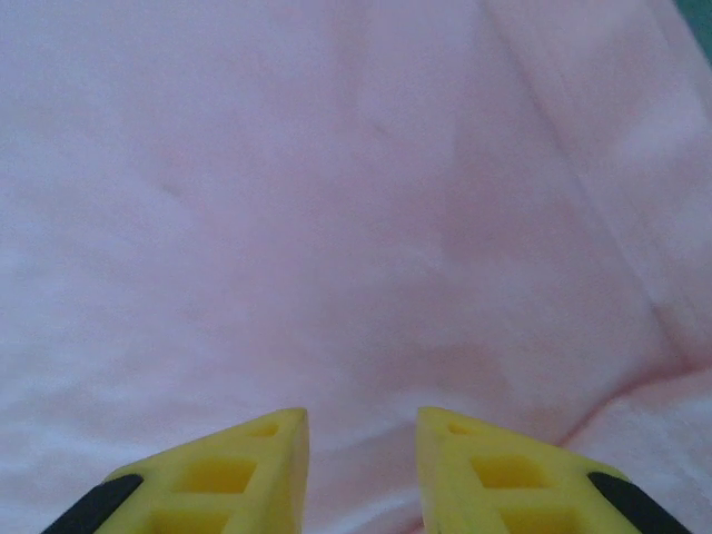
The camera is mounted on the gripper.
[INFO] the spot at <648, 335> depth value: 9 cm.
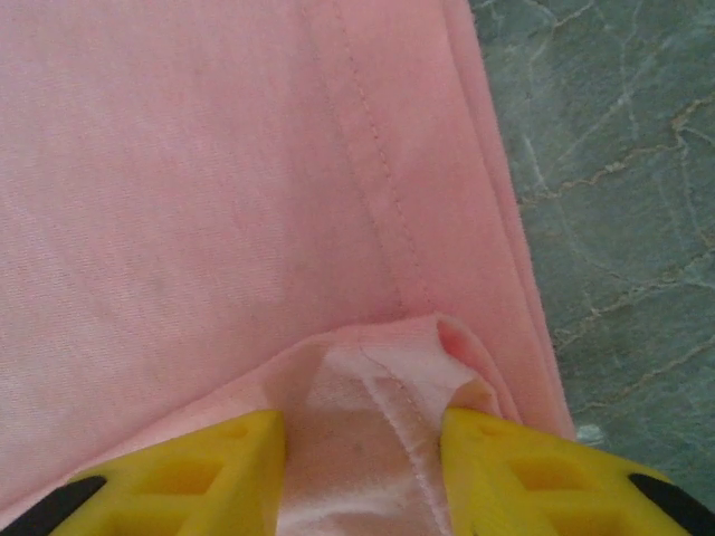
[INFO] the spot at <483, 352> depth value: 8 cm.
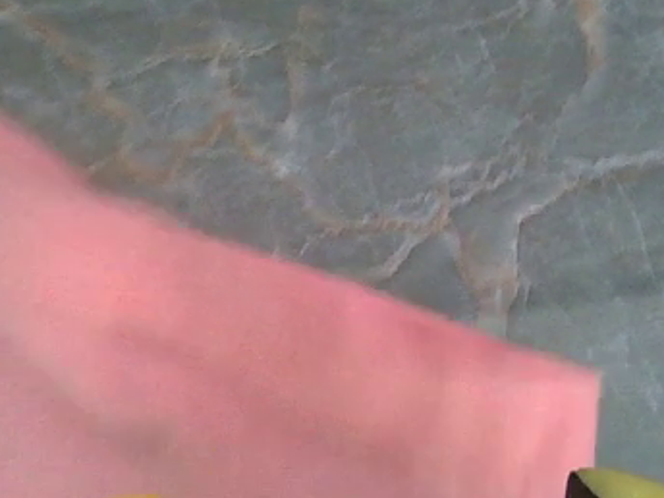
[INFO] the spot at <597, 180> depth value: 16 cm.
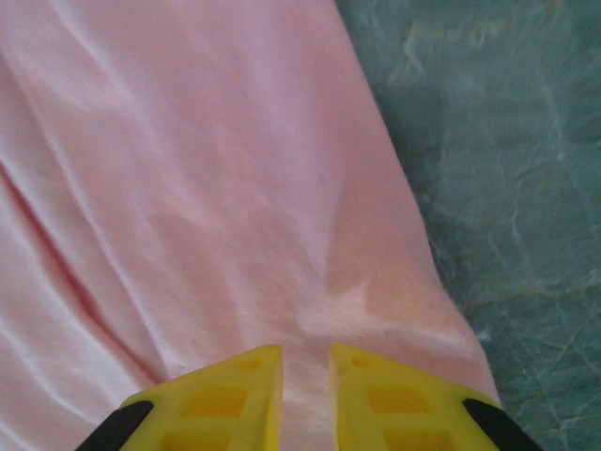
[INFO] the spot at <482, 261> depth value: 9 cm.
